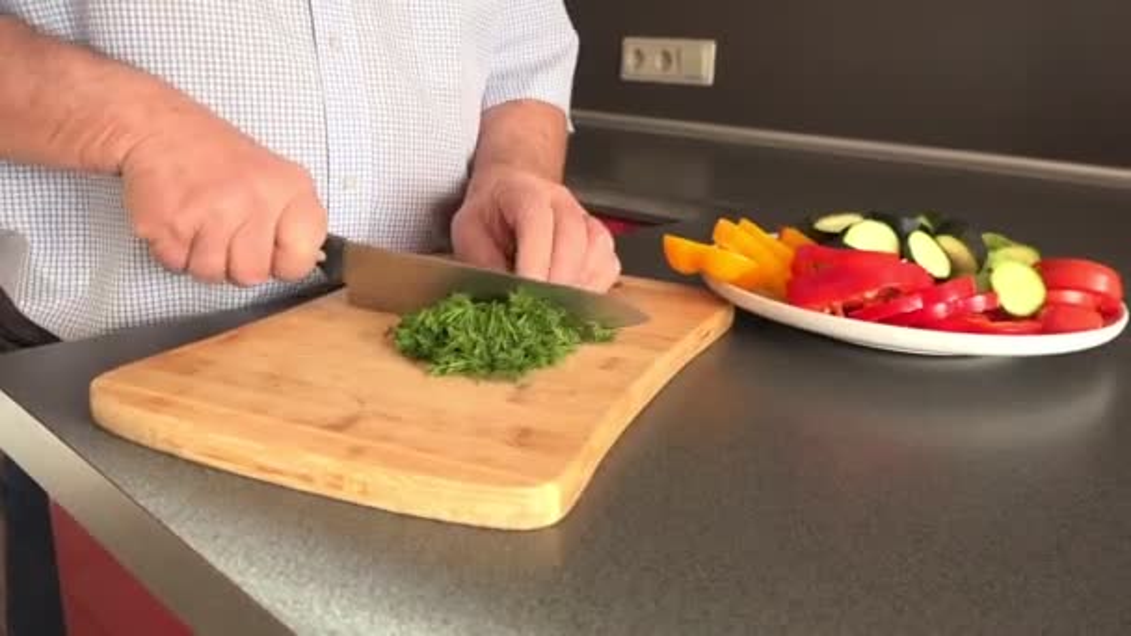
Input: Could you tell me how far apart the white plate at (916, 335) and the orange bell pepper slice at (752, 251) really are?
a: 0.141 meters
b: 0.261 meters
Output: a
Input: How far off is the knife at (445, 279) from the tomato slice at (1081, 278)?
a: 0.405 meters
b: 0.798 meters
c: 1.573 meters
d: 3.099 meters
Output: a
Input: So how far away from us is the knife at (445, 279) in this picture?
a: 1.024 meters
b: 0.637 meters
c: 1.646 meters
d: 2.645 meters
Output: a
